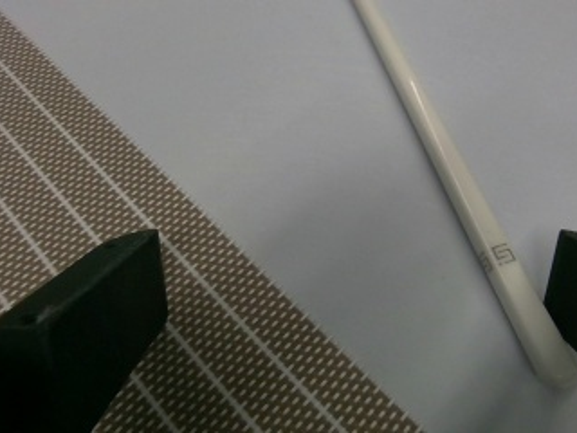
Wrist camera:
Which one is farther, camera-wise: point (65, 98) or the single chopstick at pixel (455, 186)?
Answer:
point (65, 98)
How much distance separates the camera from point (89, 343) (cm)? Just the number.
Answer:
6.4
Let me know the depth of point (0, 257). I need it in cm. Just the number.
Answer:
11.0
